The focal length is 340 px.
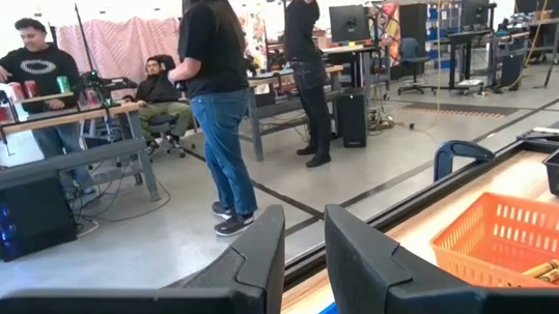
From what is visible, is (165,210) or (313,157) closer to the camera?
(165,210)

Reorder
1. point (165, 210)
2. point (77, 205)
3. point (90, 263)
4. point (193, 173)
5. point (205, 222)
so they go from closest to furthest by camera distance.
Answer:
point (90, 263) → point (205, 222) → point (165, 210) → point (77, 205) → point (193, 173)

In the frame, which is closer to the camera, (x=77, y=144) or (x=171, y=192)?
(x=77, y=144)

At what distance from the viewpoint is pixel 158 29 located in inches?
146.24

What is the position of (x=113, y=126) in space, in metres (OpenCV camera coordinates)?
(-1.377, -0.248, 2.768)

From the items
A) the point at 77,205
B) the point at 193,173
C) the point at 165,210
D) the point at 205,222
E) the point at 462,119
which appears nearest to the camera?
the point at 205,222

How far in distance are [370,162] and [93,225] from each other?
2.353 meters

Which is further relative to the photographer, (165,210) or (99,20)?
(99,20)

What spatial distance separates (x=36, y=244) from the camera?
2.232 metres

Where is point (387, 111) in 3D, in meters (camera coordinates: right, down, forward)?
(1.515, -0.639, 4.746)

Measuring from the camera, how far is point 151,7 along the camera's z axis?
11.940ft

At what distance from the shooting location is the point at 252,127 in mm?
3378

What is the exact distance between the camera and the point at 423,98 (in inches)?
199.34

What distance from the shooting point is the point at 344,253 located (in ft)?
0.268

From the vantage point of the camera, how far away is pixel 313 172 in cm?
298.5

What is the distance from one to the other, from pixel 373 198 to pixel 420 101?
3187 millimetres

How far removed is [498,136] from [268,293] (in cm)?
373.2

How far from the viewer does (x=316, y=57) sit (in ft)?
8.696

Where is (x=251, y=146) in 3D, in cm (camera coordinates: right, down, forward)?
(-31.8, -11.5, 381.3)

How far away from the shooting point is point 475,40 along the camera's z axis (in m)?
4.694

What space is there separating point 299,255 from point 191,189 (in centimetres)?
268.0

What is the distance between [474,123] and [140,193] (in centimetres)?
354.9

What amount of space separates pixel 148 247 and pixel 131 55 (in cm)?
232.7
